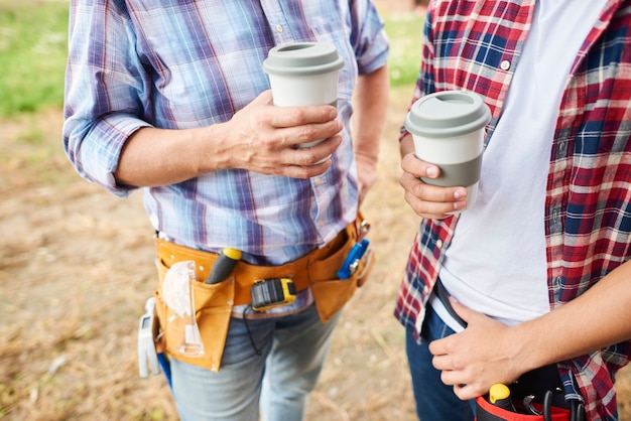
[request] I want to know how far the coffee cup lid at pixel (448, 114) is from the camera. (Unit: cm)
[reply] 88.8
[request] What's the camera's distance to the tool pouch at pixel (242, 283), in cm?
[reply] 119.0
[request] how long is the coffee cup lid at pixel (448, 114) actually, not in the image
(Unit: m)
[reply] 0.099
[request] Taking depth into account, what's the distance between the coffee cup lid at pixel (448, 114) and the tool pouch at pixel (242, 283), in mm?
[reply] 463
